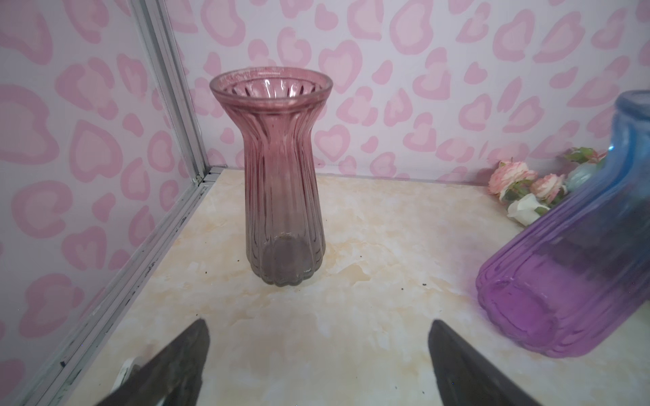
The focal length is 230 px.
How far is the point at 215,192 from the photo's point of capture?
426mm

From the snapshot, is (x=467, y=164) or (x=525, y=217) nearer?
(x=525, y=217)

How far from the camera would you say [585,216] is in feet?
0.669

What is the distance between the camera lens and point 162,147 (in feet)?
1.373

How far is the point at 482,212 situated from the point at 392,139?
0.670 feet

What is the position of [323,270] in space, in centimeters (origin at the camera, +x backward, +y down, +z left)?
(-30.8, 8.6, -0.9)

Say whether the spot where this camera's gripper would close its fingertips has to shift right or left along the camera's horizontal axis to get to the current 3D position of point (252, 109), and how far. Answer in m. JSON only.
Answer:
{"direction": "left", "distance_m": 0.043}

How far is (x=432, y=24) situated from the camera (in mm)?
353

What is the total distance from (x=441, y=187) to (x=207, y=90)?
1.609ft

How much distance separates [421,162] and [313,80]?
0.359 metres

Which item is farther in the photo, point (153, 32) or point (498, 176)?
point (498, 176)

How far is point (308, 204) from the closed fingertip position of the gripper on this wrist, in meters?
0.162

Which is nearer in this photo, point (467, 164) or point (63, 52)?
point (63, 52)

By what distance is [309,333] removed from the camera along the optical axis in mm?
249

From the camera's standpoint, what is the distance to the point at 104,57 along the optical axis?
0.304 m

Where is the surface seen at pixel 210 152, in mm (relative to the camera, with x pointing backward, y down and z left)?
(-506, -106, 236)

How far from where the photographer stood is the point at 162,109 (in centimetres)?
41.2

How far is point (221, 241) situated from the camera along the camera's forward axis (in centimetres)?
34.0

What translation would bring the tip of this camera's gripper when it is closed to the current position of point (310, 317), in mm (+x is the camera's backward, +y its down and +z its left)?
(-167, 72, 6)

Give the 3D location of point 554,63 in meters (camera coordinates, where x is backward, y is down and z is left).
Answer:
(-0.371, -0.213, -0.389)

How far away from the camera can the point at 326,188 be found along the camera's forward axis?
44.5cm

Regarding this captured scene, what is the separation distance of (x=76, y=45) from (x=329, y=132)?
14.49 inches

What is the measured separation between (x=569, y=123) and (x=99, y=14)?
2.515 ft

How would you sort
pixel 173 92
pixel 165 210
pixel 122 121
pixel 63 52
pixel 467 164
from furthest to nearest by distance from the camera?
pixel 467 164
pixel 165 210
pixel 173 92
pixel 122 121
pixel 63 52

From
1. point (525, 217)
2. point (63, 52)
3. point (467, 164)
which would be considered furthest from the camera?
point (467, 164)

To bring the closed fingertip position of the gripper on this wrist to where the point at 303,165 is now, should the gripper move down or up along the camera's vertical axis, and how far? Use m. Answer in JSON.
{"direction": "up", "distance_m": 0.084}

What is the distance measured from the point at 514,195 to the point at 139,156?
0.644 metres
